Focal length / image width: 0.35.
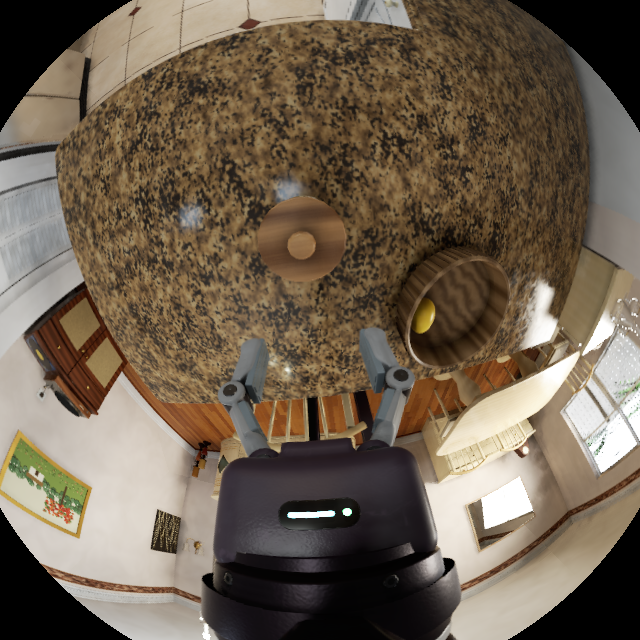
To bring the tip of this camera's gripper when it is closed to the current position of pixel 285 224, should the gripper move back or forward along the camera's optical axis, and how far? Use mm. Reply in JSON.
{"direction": "forward", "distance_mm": 121}

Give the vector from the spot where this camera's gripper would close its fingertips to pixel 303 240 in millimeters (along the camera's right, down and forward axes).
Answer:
(-14, -102, 108)

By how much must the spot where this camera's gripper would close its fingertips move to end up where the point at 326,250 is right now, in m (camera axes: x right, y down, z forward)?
(0.011, -0.101, 0.142)

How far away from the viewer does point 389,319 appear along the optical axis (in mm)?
481

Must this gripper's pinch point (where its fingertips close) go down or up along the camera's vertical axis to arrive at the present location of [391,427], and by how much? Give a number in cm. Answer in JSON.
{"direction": "down", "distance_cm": 2.2}

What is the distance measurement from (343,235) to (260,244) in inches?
3.92

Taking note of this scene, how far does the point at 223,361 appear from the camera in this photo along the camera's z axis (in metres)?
0.52

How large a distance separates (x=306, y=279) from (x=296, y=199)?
0.331 ft

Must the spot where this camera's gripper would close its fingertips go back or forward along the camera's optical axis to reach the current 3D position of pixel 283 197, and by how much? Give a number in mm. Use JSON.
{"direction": "forward", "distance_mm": 212}

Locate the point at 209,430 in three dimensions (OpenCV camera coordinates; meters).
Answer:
(-1.443, 1.443, 2.429)

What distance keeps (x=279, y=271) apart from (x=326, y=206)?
3.87 inches

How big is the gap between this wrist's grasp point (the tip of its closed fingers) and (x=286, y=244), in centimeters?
17.6

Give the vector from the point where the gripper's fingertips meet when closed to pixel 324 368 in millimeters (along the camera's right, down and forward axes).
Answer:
(15, 104, 433)

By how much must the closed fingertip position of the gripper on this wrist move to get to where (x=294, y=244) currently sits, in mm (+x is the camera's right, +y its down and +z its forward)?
(-24, -98, 110)

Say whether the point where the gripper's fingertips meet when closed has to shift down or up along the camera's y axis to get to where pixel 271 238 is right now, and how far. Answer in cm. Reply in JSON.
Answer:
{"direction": "up", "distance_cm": 11.3}

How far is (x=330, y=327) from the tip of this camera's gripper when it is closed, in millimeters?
365

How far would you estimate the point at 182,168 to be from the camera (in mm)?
276

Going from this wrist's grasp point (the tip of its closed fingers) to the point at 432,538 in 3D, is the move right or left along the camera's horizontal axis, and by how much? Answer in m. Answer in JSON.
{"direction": "right", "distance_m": 0.029}

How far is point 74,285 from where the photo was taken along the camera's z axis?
2.618 ft

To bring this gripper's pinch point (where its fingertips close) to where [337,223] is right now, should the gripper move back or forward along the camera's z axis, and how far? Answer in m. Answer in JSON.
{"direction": "forward", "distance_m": 0.124}
